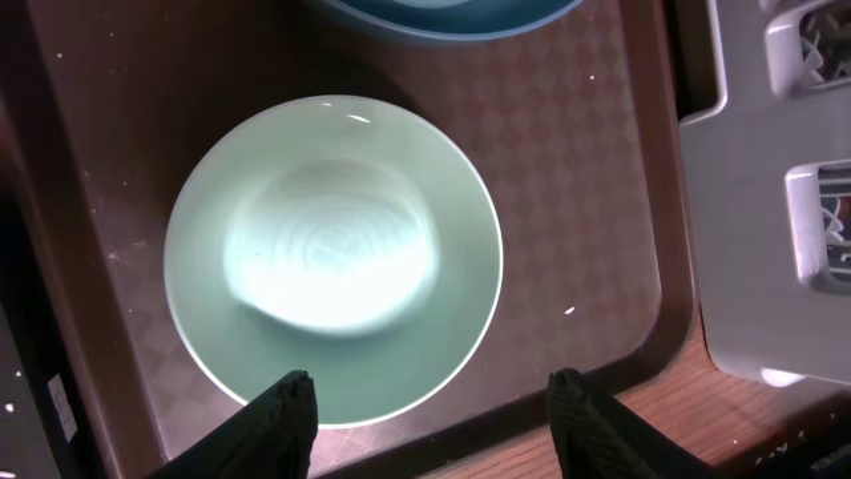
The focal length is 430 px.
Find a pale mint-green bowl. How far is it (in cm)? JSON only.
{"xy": [333, 260], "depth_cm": 19.5}
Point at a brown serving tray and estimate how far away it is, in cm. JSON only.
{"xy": [584, 173], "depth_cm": 23.8}
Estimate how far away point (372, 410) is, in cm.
16.2
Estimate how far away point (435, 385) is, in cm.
16.6
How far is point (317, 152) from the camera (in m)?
0.18
